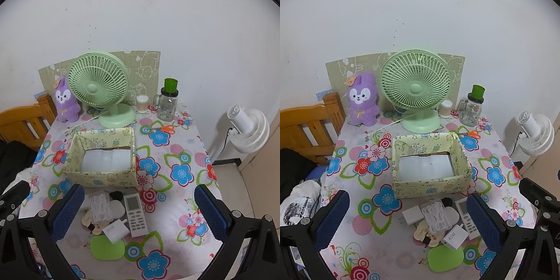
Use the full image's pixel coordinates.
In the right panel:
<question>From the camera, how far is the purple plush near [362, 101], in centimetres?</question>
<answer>51.1 centimetres</answer>
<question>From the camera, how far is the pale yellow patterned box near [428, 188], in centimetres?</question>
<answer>33.1 centimetres</answer>
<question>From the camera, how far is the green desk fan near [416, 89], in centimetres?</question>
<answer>38.6 centimetres</answer>
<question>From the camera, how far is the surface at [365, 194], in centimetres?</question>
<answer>36.6 centimetres</answer>
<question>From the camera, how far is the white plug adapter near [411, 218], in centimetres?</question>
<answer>31.1 centimetres</answer>
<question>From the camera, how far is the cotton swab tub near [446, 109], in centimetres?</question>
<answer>61.9 centimetres</answer>
